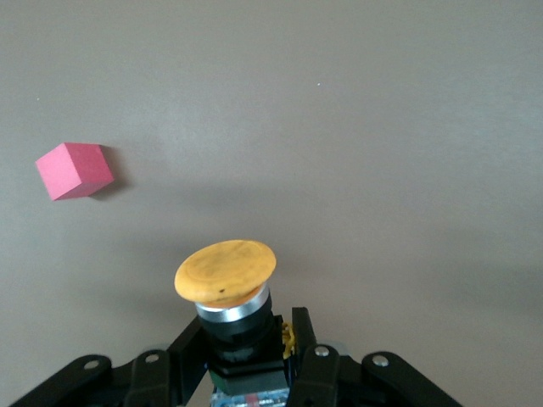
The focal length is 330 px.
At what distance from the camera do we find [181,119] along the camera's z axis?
1.421ft

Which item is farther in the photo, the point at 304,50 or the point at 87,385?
the point at 304,50

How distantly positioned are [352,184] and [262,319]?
28.3cm

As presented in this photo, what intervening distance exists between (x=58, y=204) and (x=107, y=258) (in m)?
0.116

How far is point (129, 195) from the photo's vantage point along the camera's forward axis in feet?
1.548

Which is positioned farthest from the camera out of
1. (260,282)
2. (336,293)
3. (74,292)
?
(74,292)

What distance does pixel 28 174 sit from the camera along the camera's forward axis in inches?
20.41

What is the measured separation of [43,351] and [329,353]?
0.650 m

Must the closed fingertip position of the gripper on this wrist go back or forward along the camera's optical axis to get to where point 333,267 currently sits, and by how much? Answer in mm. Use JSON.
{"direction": "forward", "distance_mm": 242}

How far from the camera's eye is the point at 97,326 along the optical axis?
1.718ft

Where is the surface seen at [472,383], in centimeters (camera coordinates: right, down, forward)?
(23.2, 20.9, 38.0)

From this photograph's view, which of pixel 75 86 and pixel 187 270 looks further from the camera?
pixel 75 86

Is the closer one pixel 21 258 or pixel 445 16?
pixel 445 16

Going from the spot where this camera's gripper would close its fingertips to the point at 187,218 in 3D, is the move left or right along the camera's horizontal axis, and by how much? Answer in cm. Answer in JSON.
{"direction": "left", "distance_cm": 10.7}

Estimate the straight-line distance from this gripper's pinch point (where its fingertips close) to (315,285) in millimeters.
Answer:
264

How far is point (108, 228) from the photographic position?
491 mm

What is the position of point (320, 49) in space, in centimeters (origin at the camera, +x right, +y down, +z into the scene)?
(5.4, -17.8, 37.5)

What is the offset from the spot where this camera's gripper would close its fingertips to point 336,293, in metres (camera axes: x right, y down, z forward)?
(0.090, 0.052, 0.247)

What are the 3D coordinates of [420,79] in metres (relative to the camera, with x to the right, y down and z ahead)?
(0.158, -0.135, 0.351)

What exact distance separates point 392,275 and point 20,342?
642mm

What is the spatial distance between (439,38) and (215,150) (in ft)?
0.930

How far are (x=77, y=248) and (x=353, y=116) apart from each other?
1.496 ft

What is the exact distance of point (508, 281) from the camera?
35.5 centimetres

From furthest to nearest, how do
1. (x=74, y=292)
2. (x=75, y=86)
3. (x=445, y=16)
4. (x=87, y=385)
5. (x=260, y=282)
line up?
(x=74, y=292) > (x=75, y=86) > (x=445, y=16) > (x=260, y=282) > (x=87, y=385)

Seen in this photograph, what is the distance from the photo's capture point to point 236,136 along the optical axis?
416 millimetres

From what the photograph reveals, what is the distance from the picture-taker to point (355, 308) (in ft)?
1.333

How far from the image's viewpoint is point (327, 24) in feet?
1.210
